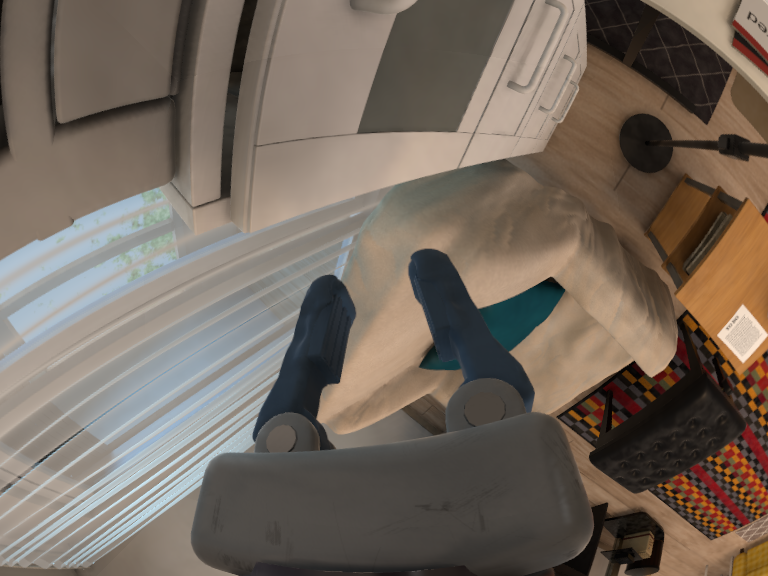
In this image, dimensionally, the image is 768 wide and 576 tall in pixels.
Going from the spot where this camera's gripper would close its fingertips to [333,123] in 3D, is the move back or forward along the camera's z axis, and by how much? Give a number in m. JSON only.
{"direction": "forward", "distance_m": 0.023}

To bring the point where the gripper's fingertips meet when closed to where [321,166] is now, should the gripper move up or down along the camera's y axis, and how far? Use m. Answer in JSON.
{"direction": "up", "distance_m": 0.069}

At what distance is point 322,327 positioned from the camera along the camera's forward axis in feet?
0.329

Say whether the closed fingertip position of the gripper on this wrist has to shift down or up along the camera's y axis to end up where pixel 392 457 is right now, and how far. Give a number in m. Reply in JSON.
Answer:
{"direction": "down", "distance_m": 0.028}

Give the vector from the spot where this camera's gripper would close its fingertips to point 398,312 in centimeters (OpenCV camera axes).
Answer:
(2.3, 3.8, 33.4)

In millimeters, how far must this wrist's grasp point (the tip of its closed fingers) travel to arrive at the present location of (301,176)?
81

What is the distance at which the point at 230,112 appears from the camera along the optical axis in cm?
25.0

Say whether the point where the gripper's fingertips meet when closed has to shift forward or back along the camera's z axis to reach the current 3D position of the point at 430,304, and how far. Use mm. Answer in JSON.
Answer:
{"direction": "back", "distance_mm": 29}

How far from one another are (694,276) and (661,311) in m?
0.162

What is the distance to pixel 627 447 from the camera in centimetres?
76.1

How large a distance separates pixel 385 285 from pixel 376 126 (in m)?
0.256

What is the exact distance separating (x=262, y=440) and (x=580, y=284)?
691 mm

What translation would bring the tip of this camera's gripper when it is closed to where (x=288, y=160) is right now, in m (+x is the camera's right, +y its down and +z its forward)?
(-0.047, -0.063, 0.017)

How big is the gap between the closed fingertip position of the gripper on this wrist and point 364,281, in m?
0.310

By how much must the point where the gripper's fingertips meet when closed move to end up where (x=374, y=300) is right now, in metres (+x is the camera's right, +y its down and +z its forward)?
(-0.012, 0.019, 0.314)

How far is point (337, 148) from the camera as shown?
16.3 centimetres

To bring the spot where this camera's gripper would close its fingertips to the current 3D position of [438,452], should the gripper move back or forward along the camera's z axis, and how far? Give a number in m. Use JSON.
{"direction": "back", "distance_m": 0.080}

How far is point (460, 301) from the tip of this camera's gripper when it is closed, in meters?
0.039

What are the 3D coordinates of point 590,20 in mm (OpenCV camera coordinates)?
(747, -968, 614)

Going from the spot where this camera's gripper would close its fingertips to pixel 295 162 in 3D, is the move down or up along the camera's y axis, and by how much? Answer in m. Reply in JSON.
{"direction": "up", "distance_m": 0.064}
